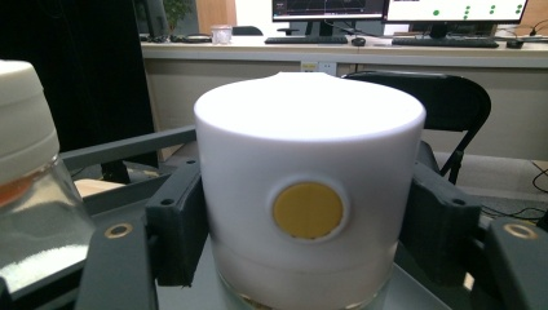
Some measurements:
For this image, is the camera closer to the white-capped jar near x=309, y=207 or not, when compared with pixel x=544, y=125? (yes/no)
yes
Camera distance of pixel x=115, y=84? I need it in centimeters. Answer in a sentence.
Pixel x=115, y=84 lies at roughly 136cm from the camera.
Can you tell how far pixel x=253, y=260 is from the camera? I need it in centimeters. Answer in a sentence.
Pixel x=253, y=260 appears at a camera distance of 7cm.
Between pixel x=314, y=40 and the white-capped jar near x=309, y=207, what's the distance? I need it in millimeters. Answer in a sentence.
A straight line from pixel x=314, y=40 to the white-capped jar near x=309, y=207 would be 1600mm long.
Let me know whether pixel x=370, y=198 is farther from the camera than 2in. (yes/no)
yes
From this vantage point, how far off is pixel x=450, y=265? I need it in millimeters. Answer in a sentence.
Seen from the camera, pixel x=450, y=265 lies at a depth of 74mm.
